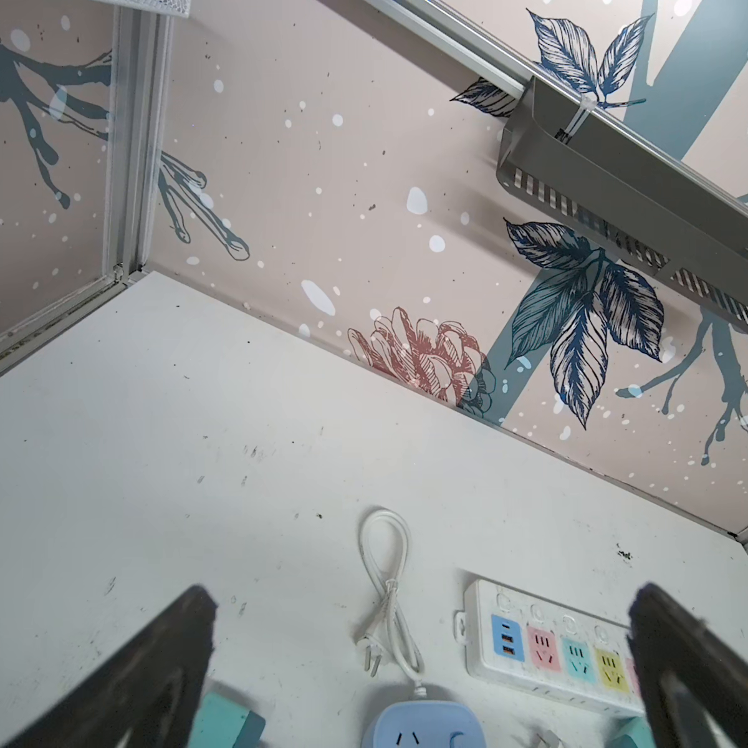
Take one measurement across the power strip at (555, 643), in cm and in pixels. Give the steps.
True span: about 8.9 cm
Edges: (540, 695), (567, 607)
Apparent span = sqrt((567 - 540)^2 + (695 - 607)^2) = 92 px
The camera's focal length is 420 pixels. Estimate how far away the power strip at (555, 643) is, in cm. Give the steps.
Distance from the camera = focal length * true span / apparent span = 420 * 8.9 / 92 = 40.6 cm
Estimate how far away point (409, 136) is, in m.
0.535
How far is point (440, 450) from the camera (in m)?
0.600
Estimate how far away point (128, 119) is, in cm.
51.0
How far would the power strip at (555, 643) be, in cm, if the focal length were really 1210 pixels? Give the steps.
Distance from the camera = focal length * true span / apparent span = 1210 * 8.9 / 92 = 117.1 cm
